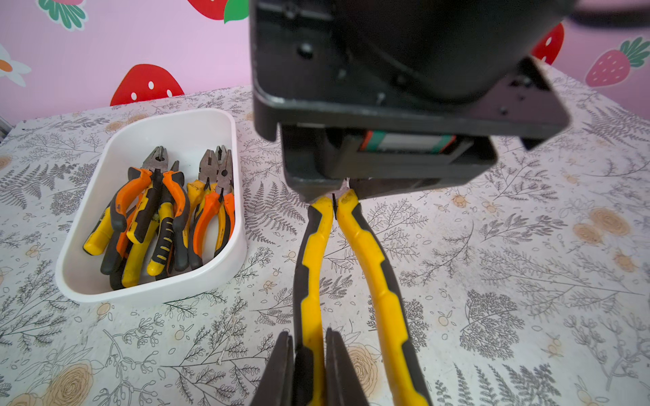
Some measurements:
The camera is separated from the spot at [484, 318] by 223 millimeters.
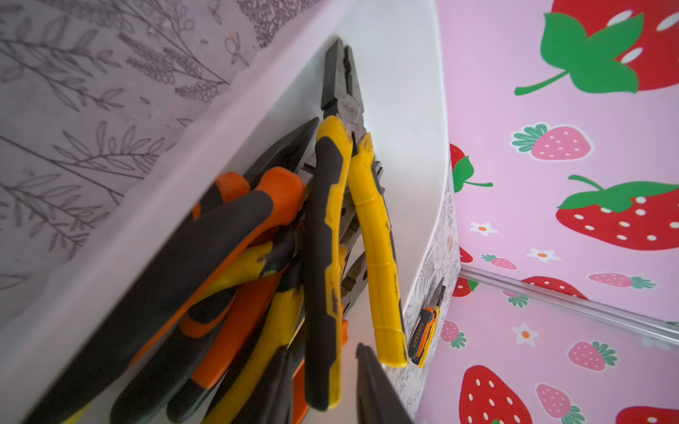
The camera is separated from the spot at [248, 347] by 107 millimeters.
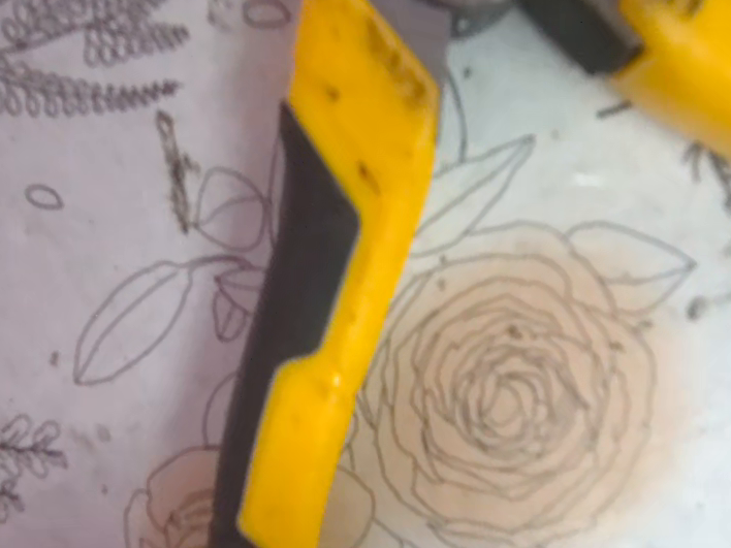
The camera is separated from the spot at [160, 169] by 82 millimeters.
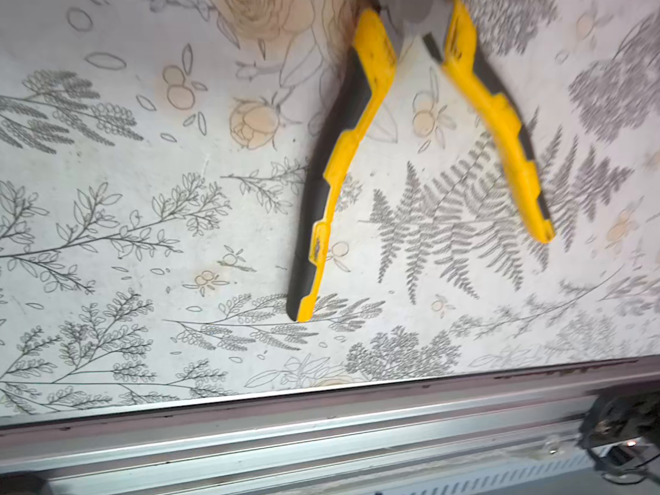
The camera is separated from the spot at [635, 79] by 177 millimeters.
